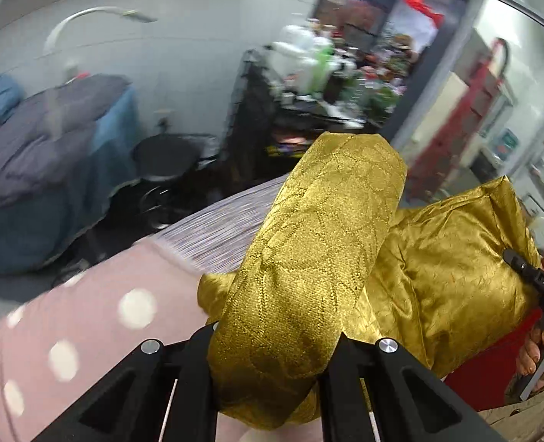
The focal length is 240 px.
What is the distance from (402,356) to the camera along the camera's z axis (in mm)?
62

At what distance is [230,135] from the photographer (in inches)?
41.87

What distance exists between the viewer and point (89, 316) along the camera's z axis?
29.6 cm

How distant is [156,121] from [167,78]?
255 mm

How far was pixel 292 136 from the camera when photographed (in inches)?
27.50

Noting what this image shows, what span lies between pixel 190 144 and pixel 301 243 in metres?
0.997

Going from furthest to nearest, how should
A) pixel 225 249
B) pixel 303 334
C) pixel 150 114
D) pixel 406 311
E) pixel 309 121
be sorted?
1. pixel 150 114
2. pixel 309 121
3. pixel 225 249
4. pixel 406 311
5. pixel 303 334

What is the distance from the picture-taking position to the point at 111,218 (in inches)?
33.44

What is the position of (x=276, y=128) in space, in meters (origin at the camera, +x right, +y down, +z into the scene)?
(0.016, -0.277, 0.662)

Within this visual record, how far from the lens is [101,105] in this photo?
1.815 feet

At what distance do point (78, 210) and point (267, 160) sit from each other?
64.0cm

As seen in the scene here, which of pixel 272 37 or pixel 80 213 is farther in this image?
pixel 272 37

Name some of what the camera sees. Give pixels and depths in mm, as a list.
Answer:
- shiny gold quilted jacket (308, 253): 79 mm
- black cluttered rack (293, 118): 650 mm

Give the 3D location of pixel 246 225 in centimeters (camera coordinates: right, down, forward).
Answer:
(-5.2, 1.0, 47.5)

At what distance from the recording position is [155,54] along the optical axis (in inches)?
28.82

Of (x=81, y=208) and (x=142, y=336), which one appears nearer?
(x=142, y=336)

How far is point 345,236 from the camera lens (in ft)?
0.274

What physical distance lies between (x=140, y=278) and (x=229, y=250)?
0.179 meters
